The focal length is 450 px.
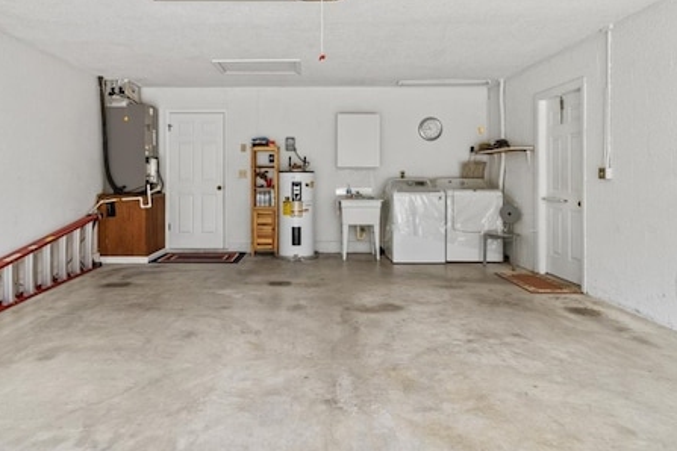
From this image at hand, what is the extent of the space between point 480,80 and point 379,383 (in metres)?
5.18

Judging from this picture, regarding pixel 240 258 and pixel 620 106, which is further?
pixel 240 258

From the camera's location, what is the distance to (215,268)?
588 centimetres

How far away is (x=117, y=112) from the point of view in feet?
20.0

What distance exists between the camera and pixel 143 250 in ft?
19.9

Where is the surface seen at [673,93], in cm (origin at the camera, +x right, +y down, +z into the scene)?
(253, -102, 355)

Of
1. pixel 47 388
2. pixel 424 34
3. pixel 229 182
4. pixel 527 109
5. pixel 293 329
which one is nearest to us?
pixel 47 388

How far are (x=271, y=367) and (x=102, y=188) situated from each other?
4702 mm

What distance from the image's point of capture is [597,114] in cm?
448

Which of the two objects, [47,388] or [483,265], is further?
[483,265]

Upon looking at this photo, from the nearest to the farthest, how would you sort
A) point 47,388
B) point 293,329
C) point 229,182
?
point 47,388 → point 293,329 → point 229,182

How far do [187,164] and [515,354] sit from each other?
551cm

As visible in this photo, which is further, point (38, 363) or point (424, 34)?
point (424, 34)

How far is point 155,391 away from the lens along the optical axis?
2.48 metres

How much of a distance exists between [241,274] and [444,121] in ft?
13.0

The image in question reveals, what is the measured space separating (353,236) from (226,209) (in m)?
2.05

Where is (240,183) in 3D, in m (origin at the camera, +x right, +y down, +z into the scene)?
(-1.57, -0.67, 6.98)

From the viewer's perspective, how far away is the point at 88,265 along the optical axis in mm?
5685

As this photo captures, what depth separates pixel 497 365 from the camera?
9.70 ft

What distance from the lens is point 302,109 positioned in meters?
6.92

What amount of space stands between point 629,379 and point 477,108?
510 cm

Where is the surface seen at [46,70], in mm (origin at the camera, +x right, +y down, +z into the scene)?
(-3311, -1757, 4725)

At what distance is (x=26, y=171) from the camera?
446 cm
